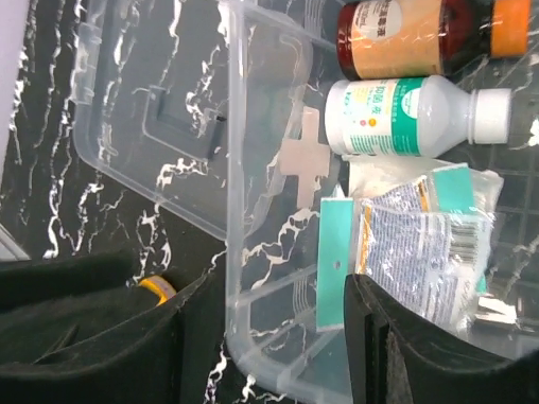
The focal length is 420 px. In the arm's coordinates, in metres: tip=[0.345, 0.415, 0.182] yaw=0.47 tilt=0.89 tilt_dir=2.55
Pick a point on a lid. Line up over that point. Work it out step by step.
Lid: pixel (511, 7)
Spot straight below the gripper: (383, 241)
Error right in the picture ≈ 0.061 m
Error up in the picture ≈ 0.120 m
Picture right, in the arm's axes = (cos(yaw), sin(yaw)) = (cos(0.47), sin(0.47)) = (0.892, 0.453)
Picture up, in the arm's axes = (-sin(yaw), cos(yaw)) = (-0.453, 0.892)
Move = error right × picture right + error up × picture up = 0.061 × (0.892, 0.453) + 0.120 × (-0.453, 0.892) = (0.000, 0.135) m
Target = tip + move = (0.345, 0.415) + (0.000, 0.135) = (0.345, 0.550) m
Length of the move = √(0.000² + 0.135²) = 0.135 m
Lined up before the move (within 0.02 m)? 0.135 ≥ 0.02, so no
